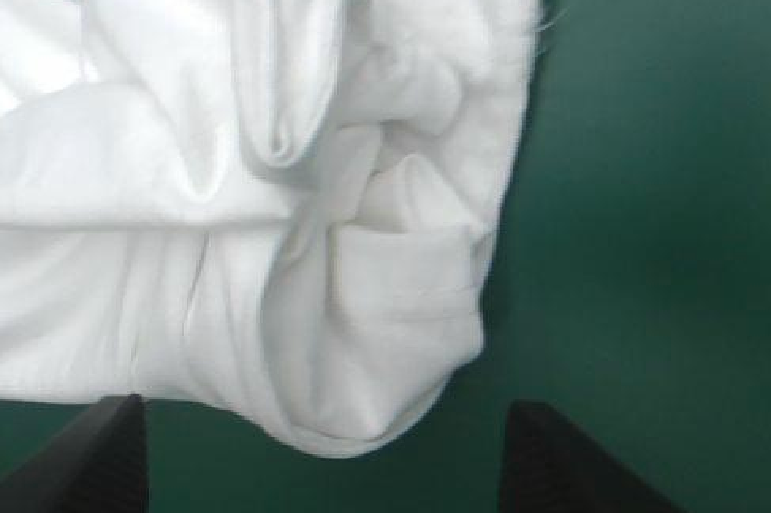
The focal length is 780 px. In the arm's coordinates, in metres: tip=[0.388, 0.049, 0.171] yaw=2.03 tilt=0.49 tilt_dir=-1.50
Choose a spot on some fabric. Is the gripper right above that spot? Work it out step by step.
Fabric: at (209, 178)
Where the gripper would land: (462, 330)
Offset right in the image ≈ -0.048 m
Offset up in the image ≈ 0.037 m
Image right, in the arm's axes = (cos(yaw), sin(yaw)) = (cos(2.03), sin(2.03)) = (-0.443, 0.896)
Image up, in the arm's axes = (-sin(yaw), cos(yaw)) = (-0.896, -0.443)
Move = offset right * image right + offset up * image up = -0.048 * (-0.443, 0.896) + 0.037 * (-0.896, -0.443) = (-0.012, -0.059) m
New position = tip + move = (0.388, 0.049) + (-0.012, -0.059) = (0.376, -0.010) m
Distance to move = sqrt((-0.012)^2 + (-0.059)^2) = 0.060 m
Lined up (within 0.02 m)? 0.060 >= 0.02, so no
